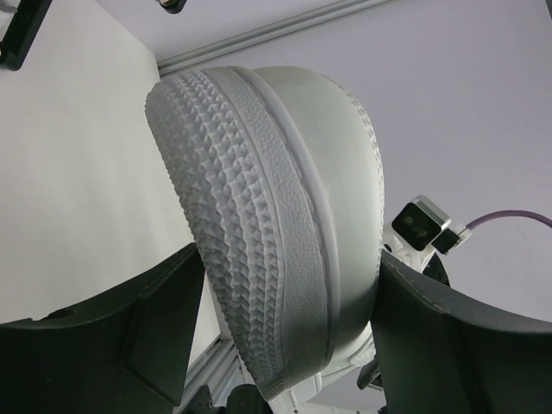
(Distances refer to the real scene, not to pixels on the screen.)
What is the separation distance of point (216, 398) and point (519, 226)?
2.525 ft

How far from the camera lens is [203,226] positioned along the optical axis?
0.261 feet

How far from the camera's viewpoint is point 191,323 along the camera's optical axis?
0.127 m

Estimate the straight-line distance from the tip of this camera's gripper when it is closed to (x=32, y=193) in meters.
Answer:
0.363

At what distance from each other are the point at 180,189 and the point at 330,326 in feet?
0.188

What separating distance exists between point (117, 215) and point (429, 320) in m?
0.529

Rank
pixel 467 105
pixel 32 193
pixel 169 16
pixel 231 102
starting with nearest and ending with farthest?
pixel 231 102 → pixel 32 193 → pixel 169 16 → pixel 467 105

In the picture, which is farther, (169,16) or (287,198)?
(169,16)

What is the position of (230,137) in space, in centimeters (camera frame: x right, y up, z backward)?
(-1.2, 1.7, -8.0)

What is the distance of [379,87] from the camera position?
82.0cm

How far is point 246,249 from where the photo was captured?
0.262 feet

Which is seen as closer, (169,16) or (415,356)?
(415,356)

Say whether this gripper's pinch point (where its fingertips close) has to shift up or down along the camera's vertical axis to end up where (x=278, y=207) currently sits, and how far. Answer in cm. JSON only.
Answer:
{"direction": "up", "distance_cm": 1.9}

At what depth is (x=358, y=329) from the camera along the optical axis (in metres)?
0.111

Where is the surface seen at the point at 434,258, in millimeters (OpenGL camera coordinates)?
(180, -59, -391)

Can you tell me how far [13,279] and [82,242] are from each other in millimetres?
106

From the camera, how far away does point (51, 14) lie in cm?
48.5

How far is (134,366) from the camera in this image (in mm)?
80

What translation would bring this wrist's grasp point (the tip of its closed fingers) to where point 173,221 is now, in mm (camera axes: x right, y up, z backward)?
(-225, -10, -557)

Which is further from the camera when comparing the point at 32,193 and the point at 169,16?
the point at 169,16

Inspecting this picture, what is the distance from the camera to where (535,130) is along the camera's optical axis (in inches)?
30.52

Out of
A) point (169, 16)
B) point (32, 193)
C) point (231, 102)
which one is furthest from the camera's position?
point (169, 16)

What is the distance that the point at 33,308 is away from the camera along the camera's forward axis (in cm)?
34.2

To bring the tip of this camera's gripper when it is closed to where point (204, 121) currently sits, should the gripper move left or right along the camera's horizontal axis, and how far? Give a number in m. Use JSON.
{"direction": "left", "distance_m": 0.019}

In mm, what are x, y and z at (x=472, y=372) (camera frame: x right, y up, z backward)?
(35, -30, -61)

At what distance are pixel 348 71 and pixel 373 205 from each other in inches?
32.32

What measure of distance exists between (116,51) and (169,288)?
27.09 inches
